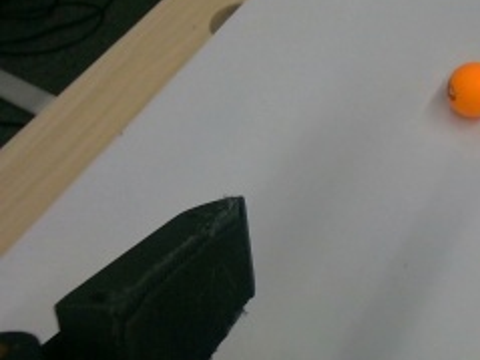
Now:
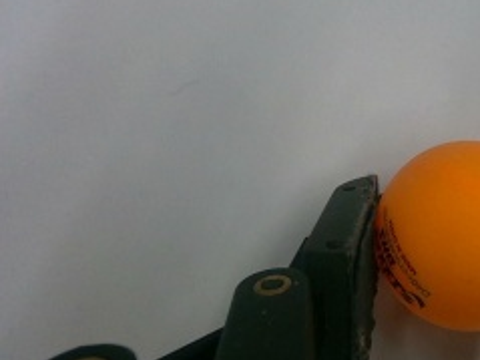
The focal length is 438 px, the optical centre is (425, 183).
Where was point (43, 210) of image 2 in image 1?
[362, 80]
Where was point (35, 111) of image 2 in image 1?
[362, 54]
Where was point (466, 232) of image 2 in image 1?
[478, 78]
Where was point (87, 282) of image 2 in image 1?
[372, 99]
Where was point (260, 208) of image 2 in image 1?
[423, 88]
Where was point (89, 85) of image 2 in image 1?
[377, 49]
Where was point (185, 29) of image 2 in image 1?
[408, 35]
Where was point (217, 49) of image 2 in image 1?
[417, 42]
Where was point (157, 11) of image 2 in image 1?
[400, 29]
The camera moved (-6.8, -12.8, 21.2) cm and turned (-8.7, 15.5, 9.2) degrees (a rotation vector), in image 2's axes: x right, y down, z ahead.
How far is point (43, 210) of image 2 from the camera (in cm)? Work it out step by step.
Same point in image 1: (362, 80)
Lens distortion: too large to triangulate
Estimated depth ≈ 10.8 cm
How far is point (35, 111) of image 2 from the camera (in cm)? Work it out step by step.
Same point in image 1: (362, 54)
Lens distortion: too large to triangulate
Estimated depth ≈ 11.5 cm
